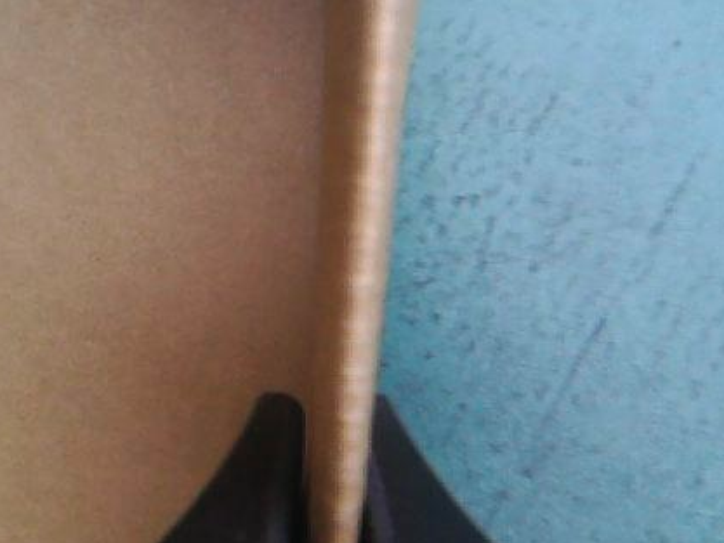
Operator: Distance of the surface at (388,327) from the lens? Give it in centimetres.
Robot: About 26.2 centimetres.
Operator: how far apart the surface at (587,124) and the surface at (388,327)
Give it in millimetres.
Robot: About 86 millimetres.
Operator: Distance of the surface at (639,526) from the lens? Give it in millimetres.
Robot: About 260 millimetres.
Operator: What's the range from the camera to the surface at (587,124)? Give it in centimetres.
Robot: About 26.2 centimetres.
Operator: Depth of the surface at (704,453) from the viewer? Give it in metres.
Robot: About 0.260 metres.
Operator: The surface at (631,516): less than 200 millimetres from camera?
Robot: No.
